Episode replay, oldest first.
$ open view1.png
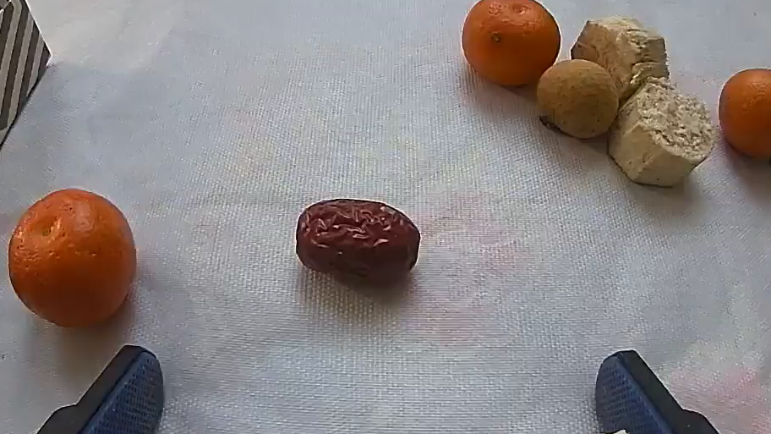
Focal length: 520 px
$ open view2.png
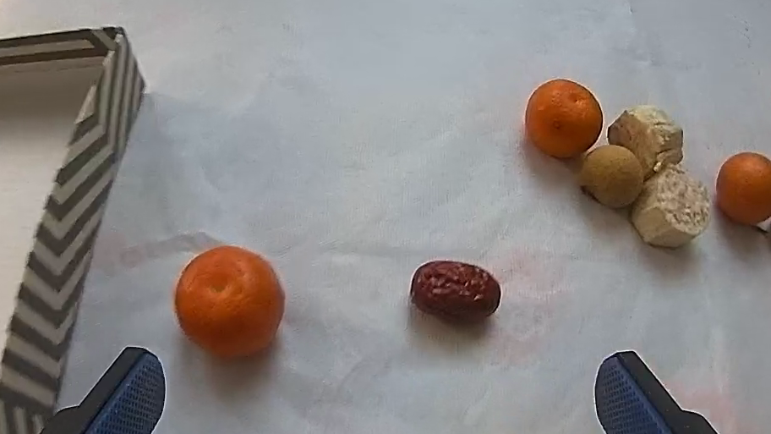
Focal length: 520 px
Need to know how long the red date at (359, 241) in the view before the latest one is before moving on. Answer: Roughly 1.1 in
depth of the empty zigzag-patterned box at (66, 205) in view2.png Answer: Roughly 5.9 in
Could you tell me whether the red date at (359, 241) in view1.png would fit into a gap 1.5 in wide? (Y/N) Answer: Y
